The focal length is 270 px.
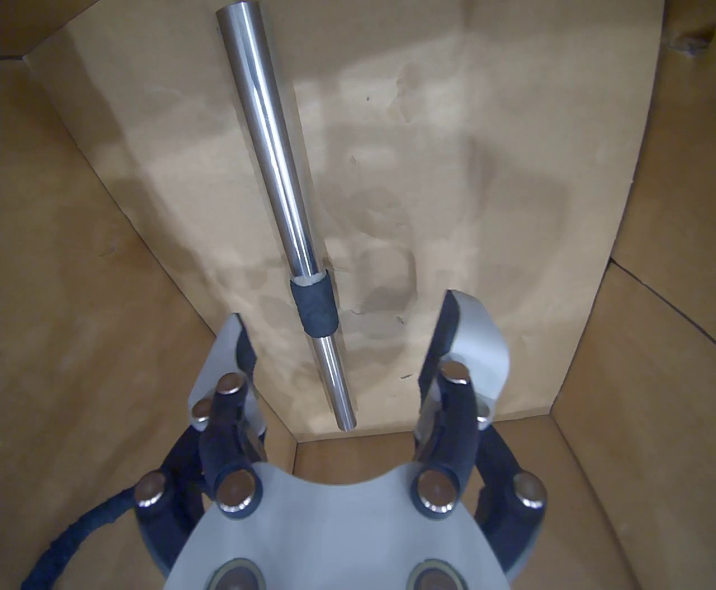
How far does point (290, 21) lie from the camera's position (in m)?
0.083

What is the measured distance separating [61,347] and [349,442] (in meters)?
0.218

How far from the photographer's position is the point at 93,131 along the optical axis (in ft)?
0.346

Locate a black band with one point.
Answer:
(314, 308)

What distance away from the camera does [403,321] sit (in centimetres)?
16.2

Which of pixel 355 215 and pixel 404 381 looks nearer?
pixel 355 215

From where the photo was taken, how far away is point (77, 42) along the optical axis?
0.277ft

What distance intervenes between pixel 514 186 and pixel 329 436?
24.3cm

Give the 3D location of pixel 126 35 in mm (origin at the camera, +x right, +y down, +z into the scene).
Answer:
(-78, -95, 85)

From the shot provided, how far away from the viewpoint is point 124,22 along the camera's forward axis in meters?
0.082

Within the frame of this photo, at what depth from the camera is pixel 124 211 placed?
12.8 cm

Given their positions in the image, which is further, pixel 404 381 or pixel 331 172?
pixel 404 381

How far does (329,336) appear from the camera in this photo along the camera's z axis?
6.04 inches

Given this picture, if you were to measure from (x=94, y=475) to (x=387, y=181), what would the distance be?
16.9 cm

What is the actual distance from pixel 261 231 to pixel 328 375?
96mm

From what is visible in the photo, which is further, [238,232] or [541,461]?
[541,461]

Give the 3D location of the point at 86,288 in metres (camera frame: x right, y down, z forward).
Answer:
(-0.110, -0.004, 0.112)

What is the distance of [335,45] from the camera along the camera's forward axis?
0.286ft
